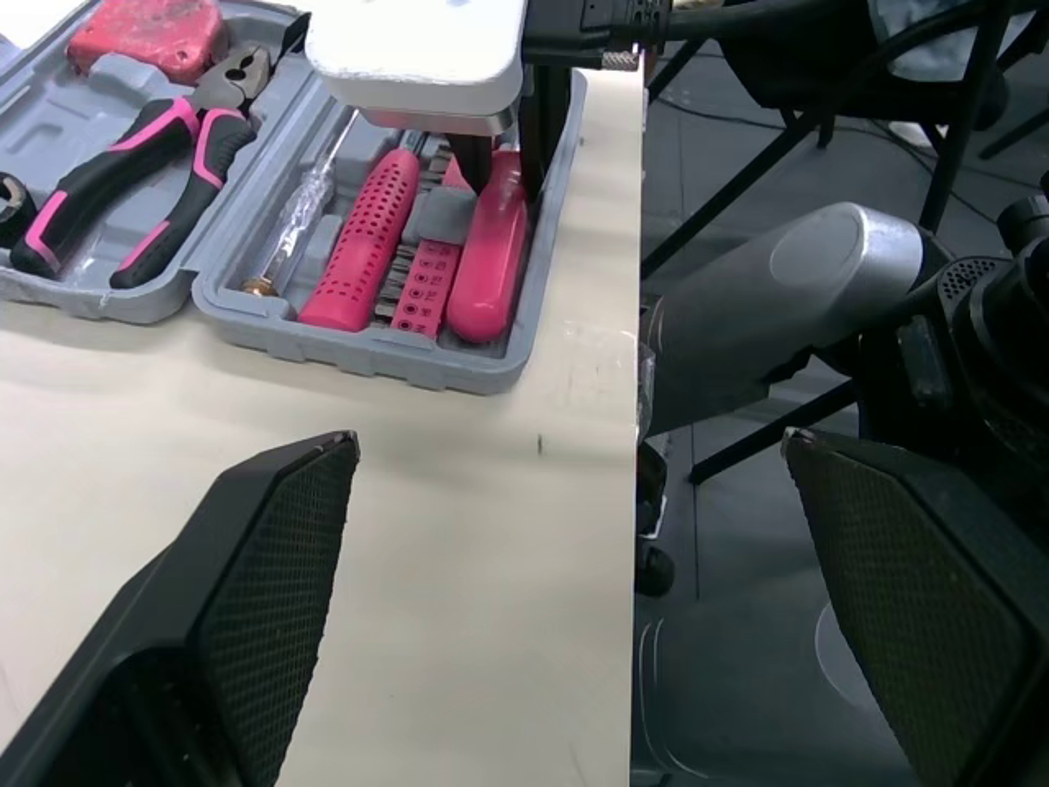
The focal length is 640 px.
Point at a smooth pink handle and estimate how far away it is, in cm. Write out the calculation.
Pixel: (485, 279)
Edges: (467, 242), (522, 252)
Apparent size = sqrt((522 - 467)^2 + (252 - 242)^2) = 56 px
Actual size ≈ 2.1 cm
Depth = focal length * actual size / apparent size = 640 * 2.1 / 56 = 24.0 cm
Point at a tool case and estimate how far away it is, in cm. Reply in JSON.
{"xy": [63, 115], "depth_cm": 27.0}
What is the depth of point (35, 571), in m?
0.18
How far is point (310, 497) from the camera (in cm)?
8.2
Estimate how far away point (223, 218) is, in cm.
24.1
